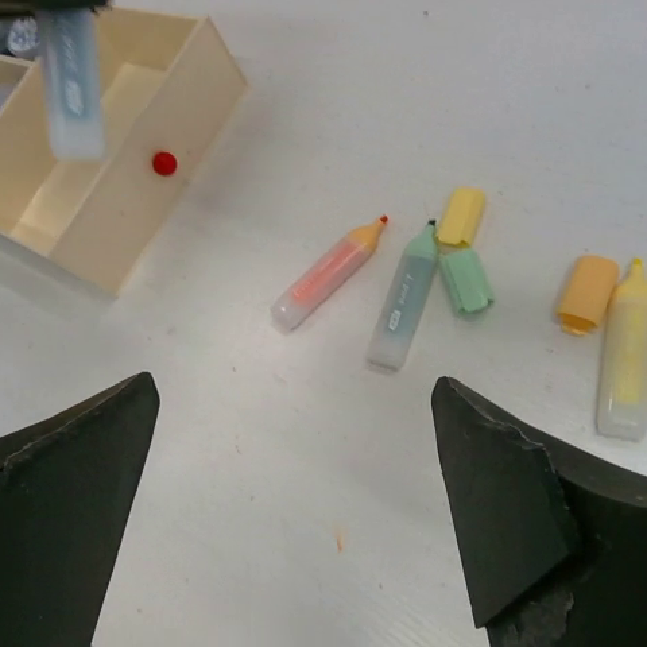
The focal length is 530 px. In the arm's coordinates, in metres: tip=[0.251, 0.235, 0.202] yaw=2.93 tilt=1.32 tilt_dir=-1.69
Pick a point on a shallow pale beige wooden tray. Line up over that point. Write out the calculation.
Shallow pale beige wooden tray: at (173, 80)
Spot straight below the gripper: (413, 481)
Error right in the picture ≈ -0.148 m
Error up in the picture ≈ 0.292 m
Picture right, in the arm's axes = (cos(yaw), sin(yaw)) = (cos(2.93), sin(2.93)) = (-0.978, 0.210)
Picture up, in the arm's axes = (-sin(yaw), cos(yaw)) = (-0.210, -0.978)
Move = error right · picture right + error up · picture up = -0.148 · (-0.978, 0.210) + 0.292 · (-0.210, -0.978) = (0.083, -0.317) m
Target = tip + move = (0.251, 0.235) + (0.083, -0.317) = (0.334, -0.082) m
Length of the move = √(0.083² + (-0.317)²) = 0.328 m
Already lined up (within 0.02 m)? 0.328 ≥ 0.02, so no
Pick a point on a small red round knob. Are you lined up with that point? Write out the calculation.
Small red round knob: at (163, 161)
Spot straight below the gripper: (413, 481)
Error right in the picture ≈ -0.169 m
Error up in the picture ≈ 0.244 m
Picture right, in the arm's axes = (cos(yaw), sin(yaw)) = (cos(2.93), sin(2.93)) = (-0.978, 0.210)
Picture up, in the arm's axes = (-sin(yaw), cos(yaw)) = (-0.210, -0.978)
Move = error right · picture right + error up · picture up = -0.169 · (-0.978, 0.210) + 0.244 · (-0.210, -0.978) = (0.114, -0.274) m
Target = tip + move = (0.251, 0.235) + (0.114, -0.274) = (0.365, -0.039) m
Length of the move = √(0.114² + (-0.274)²) = 0.297 m
Lined up (within 0.02 m)? 0.297 ≥ 0.02, so no
